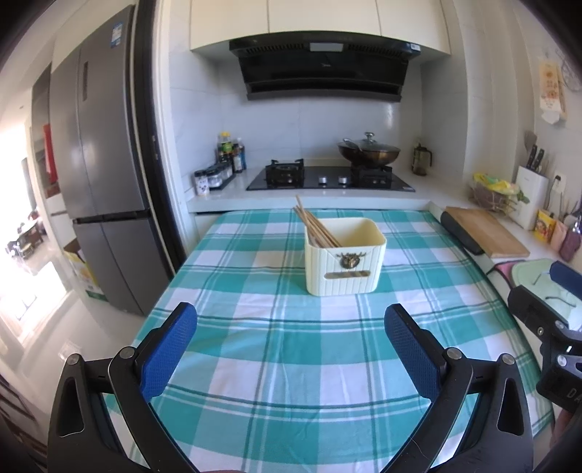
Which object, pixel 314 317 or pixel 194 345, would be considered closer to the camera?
pixel 194 345

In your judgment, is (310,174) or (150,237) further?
(310,174)

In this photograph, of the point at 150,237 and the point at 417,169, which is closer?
the point at 150,237

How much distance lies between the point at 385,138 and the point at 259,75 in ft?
2.699

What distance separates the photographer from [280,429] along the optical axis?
9.27 inches

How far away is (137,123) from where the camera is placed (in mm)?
640

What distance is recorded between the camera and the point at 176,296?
1.585 feet

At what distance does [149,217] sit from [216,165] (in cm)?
41.3

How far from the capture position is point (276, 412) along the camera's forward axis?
0.262m

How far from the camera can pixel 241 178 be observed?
3.760ft

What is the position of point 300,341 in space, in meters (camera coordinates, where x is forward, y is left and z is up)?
(0.380, -0.020, -0.182)

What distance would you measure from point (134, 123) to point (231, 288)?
77.0 centimetres

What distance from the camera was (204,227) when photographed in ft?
3.123

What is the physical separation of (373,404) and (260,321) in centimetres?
26.4

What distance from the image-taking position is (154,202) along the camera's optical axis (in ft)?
2.686

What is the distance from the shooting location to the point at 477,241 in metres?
0.489

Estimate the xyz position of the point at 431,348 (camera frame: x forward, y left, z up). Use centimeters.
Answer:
(6.8, -5.7, -4.3)

